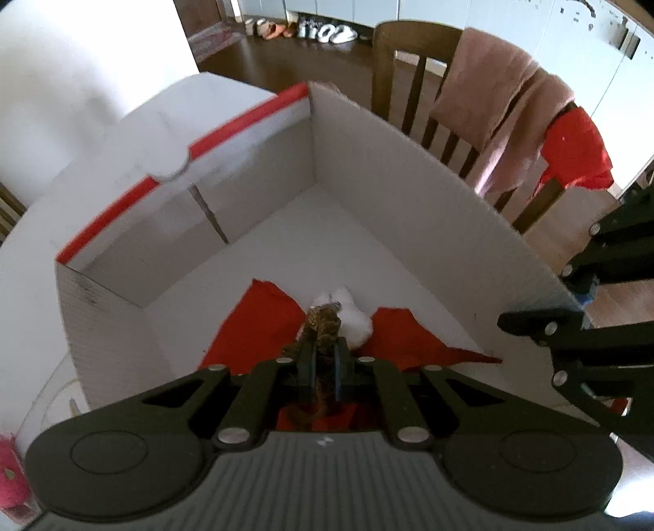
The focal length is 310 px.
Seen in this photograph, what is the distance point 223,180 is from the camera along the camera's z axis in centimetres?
19.0

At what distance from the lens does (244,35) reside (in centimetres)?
191.7

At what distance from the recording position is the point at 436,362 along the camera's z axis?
0.182 m

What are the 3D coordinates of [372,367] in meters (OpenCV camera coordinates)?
(0.016, 0.032, 0.099)

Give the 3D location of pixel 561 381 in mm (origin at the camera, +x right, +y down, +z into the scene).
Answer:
(95, 44, 89)

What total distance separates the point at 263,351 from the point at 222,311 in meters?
0.054

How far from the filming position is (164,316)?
0.229 metres

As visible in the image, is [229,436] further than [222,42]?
No

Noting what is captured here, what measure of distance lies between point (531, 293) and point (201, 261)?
0.777 feet

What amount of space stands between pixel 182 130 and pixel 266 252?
0.738 ft

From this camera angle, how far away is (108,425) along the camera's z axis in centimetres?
5.4

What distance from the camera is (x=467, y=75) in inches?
15.61

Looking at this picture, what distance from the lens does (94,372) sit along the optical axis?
0.402 feet

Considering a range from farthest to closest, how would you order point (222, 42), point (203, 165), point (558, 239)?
1. point (222, 42)
2. point (558, 239)
3. point (203, 165)

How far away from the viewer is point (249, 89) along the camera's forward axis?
350 millimetres

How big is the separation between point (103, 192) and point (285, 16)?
2.474 m

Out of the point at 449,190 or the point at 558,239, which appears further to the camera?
the point at 558,239

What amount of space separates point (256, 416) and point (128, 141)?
0.431 meters

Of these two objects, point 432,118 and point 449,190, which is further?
point 432,118

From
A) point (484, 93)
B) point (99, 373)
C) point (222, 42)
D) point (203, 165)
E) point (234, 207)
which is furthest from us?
point (222, 42)

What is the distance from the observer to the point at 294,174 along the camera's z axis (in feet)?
0.781

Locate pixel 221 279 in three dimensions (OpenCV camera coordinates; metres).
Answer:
(-0.083, 0.006, 0.240)

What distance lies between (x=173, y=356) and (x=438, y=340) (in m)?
0.201
